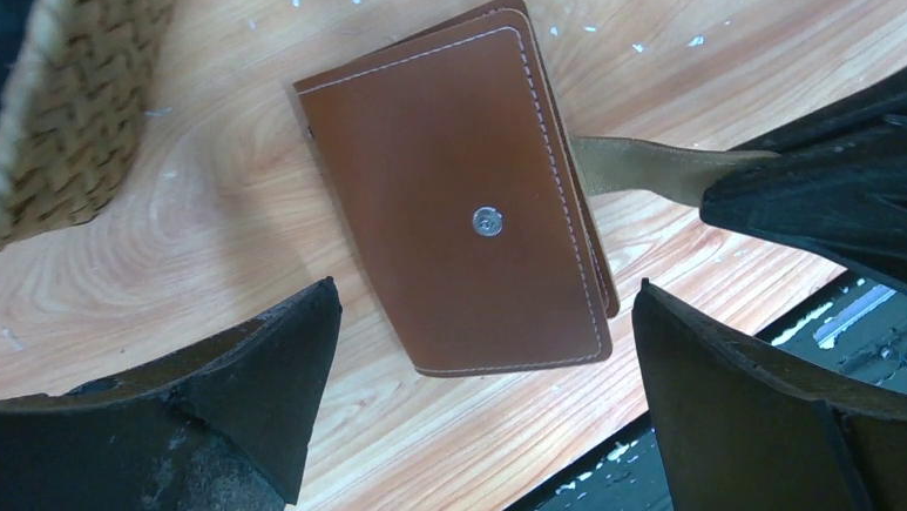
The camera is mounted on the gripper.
- If the basket near column 69, row 122 is the target, which direction of camera turn would correct the aim, left or right? Answer in JSON.
- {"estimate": "left"}
- If you faced the camera, which of your ears, left or right, would be nearer to the basket near column 69, row 122? Answer in JSON.
- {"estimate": "right"}
